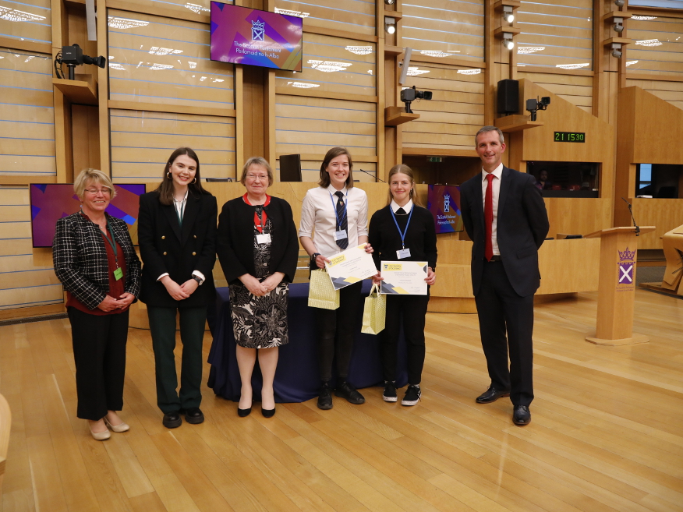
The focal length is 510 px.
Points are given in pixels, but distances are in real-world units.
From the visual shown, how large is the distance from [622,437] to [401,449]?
1166mm

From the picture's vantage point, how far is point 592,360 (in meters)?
4.06

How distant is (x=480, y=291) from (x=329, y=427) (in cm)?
118

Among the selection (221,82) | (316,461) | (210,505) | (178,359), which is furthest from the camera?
(221,82)

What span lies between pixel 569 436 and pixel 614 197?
855 centimetres

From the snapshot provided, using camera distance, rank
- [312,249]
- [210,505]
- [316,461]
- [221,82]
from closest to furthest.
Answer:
[210,505]
[316,461]
[312,249]
[221,82]

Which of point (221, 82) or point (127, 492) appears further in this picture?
point (221, 82)

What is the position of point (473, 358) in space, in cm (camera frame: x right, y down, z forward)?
(106, 82, 412)

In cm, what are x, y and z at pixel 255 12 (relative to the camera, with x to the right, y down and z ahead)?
(-113, -321, 670)

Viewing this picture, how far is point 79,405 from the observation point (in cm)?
258

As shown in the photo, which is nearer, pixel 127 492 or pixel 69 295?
pixel 127 492

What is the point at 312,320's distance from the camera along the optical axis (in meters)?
3.20

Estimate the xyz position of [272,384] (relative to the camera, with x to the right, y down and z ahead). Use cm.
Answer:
(-41, 77, 306)

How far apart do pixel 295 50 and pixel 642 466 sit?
629 cm

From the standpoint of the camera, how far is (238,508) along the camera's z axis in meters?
1.99

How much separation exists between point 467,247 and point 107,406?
4.74m

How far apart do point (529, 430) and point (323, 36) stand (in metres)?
6.28

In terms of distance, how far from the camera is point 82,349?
252 centimetres

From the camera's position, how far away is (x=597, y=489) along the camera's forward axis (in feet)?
7.03

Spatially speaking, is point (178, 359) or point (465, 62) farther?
point (465, 62)

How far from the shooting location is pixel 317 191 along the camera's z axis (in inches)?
119

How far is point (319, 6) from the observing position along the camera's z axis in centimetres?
727

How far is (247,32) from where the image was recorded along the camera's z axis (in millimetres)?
6646
